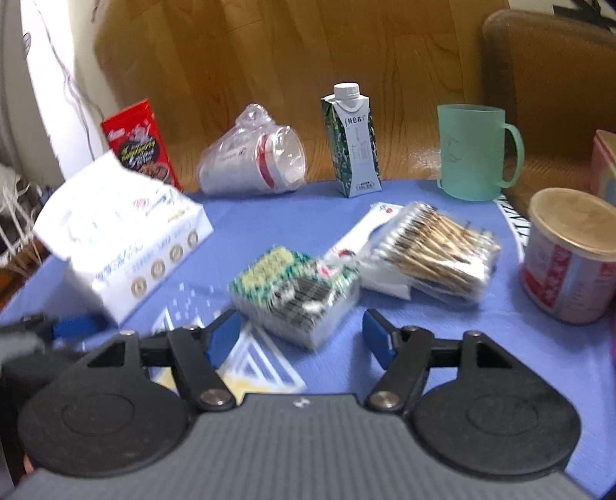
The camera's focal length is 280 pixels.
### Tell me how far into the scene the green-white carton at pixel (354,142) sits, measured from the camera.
About 30 cm

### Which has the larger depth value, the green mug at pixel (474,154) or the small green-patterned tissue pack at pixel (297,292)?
The green mug

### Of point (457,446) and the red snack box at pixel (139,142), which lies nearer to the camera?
Point (457,446)

